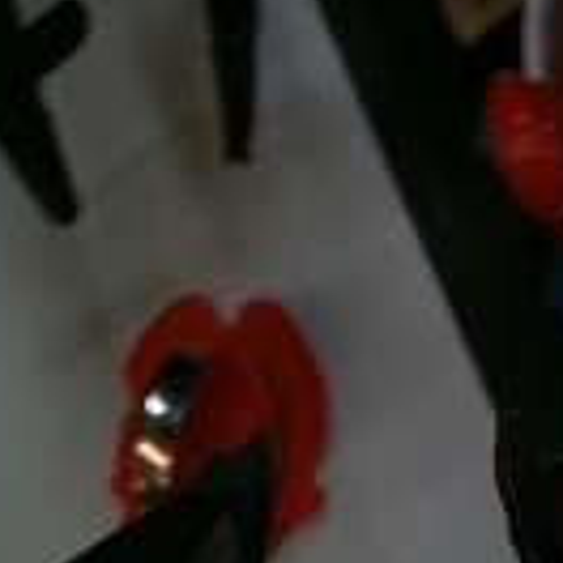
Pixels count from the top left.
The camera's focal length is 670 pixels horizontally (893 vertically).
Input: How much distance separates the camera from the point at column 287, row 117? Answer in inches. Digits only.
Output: 13.0
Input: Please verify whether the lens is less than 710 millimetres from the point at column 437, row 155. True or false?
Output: true
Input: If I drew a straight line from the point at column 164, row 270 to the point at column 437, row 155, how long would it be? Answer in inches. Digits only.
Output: 5.3
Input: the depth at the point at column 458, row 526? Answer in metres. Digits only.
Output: 0.279
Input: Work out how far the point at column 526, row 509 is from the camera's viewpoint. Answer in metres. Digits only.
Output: 0.121
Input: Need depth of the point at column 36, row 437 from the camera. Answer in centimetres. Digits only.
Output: 33.0
